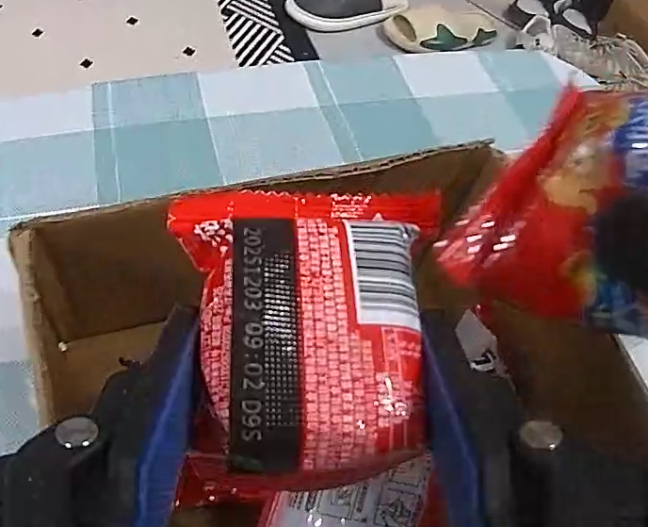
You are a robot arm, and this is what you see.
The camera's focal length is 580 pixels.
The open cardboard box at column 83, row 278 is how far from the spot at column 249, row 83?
Approximately 0.254 m
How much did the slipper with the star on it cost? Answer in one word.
Unknown
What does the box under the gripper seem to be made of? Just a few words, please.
Brown corrugated cardboard
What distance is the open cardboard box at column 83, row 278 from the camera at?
Approximately 0.257 m
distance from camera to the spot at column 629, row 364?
Approximately 0.232 m
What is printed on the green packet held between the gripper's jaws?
The packet is red, not green; it has a barcode and small text.
